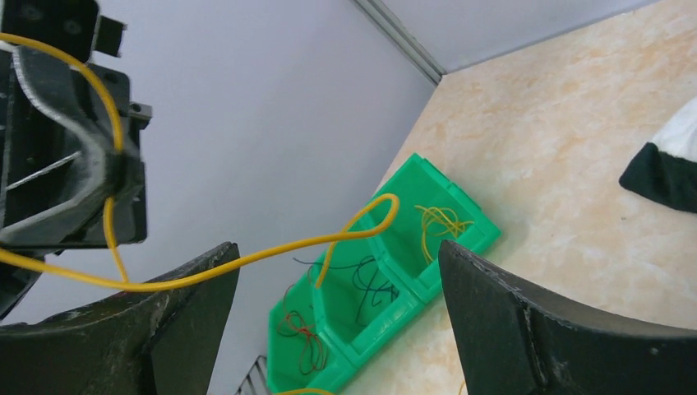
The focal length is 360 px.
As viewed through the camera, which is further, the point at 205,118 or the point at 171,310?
the point at 205,118

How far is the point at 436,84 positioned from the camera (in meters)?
0.838

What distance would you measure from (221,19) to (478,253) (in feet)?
1.923

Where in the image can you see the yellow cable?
[279,250]

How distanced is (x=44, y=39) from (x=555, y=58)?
1.940 feet

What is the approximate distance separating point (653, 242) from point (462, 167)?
28.2cm

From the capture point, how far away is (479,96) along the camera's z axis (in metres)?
0.626

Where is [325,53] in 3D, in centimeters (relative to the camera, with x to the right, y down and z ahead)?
(-4.8, -29.7, 72.1)

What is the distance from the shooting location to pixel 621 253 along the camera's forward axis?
307 millimetres

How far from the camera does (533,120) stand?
1.594 ft

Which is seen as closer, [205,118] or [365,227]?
[365,227]

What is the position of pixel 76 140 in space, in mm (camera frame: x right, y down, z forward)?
(-115, -25, 148)

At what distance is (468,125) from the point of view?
0.605 meters

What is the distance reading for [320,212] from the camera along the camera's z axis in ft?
2.437

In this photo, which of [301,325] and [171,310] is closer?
[171,310]

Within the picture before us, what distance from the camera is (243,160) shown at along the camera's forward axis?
669mm

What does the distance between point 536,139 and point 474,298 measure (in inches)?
16.67

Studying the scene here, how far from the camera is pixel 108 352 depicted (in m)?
0.066
